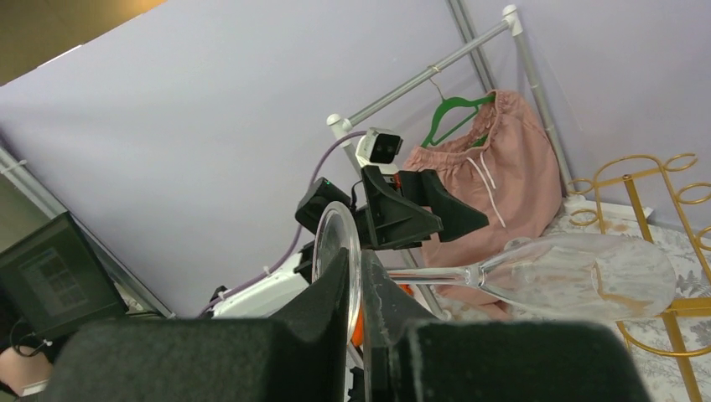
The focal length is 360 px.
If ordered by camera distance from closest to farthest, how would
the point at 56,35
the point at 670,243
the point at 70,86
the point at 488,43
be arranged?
the point at 70,86 < the point at 670,243 < the point at 488,43 < the point at 56,35

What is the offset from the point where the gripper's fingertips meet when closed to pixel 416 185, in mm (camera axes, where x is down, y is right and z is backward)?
(-44, 76, -330)

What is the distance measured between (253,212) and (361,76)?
0.43 metres

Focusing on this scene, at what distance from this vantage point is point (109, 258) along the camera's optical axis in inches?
30.26

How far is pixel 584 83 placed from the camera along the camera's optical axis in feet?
2.54

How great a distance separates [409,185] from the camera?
47.2 centimetres

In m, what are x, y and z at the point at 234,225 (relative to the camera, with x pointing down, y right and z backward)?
(0.049, -0.296, -0.859)

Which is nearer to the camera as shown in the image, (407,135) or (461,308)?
(461,308)

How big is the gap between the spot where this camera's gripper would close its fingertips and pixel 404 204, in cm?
24.6

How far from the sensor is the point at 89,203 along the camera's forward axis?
29.53 inches

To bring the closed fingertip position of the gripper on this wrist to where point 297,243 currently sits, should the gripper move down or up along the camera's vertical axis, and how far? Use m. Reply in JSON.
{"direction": "down", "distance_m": 0.077}

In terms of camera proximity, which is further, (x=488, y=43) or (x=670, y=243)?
(x=488, y=43)

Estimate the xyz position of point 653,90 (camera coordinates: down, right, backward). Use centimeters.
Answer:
(-21.5, 54.9, -66.7)

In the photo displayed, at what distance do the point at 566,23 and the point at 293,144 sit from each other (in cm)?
63.6

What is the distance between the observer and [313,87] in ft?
2.83

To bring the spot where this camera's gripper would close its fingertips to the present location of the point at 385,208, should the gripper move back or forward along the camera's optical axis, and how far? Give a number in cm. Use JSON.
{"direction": "forward", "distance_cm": 26.2}

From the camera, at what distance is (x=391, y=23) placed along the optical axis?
0.90 m

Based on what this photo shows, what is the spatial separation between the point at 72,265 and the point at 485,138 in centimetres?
86.7

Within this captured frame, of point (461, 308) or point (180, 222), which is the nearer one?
point (180, 222)

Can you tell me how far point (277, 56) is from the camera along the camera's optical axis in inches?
32.41

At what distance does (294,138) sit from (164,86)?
29.3 cm

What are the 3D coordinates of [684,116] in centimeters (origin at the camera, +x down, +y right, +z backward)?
(-16.1, 59.3, -65.3)

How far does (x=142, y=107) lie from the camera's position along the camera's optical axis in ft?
2.47

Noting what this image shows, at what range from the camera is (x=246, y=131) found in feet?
2.73

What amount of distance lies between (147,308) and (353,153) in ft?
1.93

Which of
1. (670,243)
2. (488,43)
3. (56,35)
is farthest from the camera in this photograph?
(56,35)

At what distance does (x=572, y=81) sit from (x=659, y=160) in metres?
0.24
